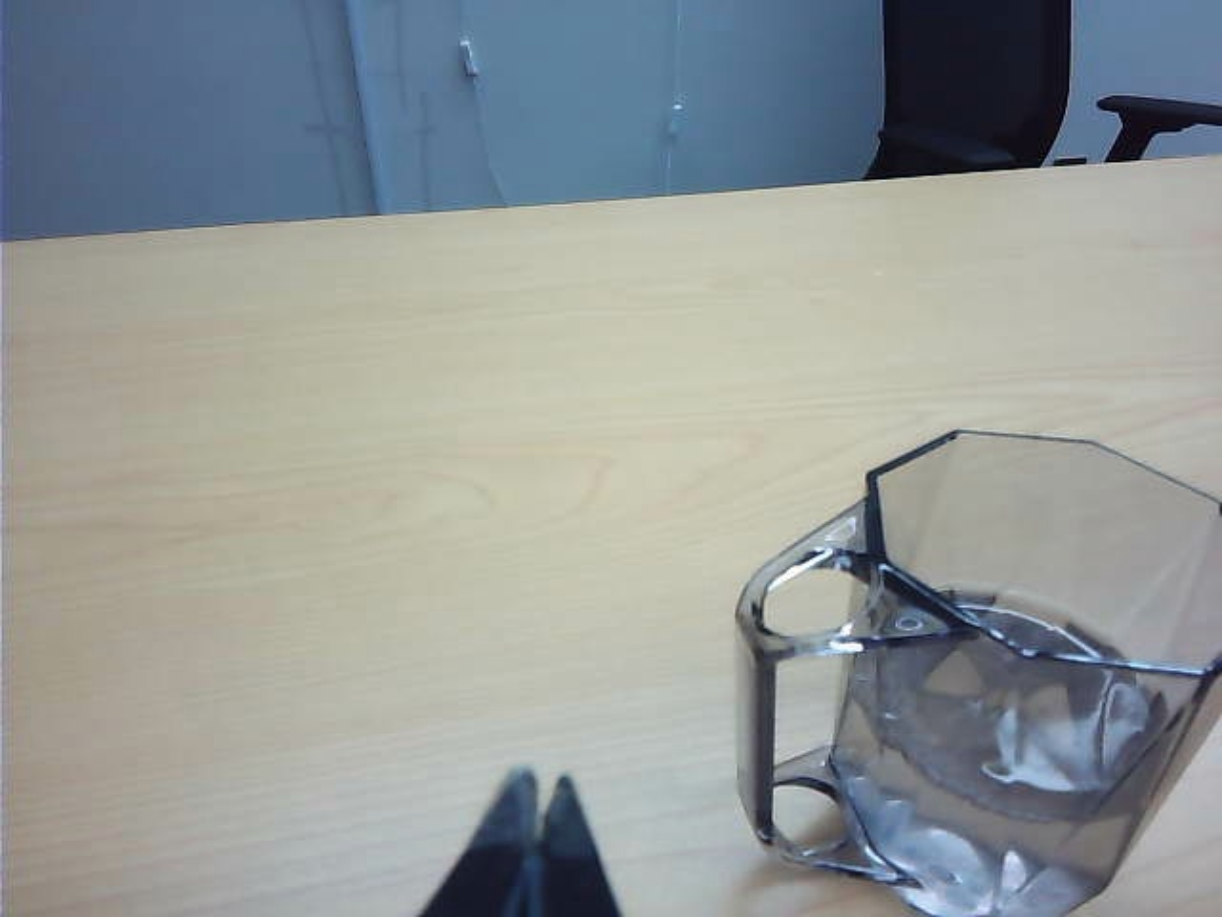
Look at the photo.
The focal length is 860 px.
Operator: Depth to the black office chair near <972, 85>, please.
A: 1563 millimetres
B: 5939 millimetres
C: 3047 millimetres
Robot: A
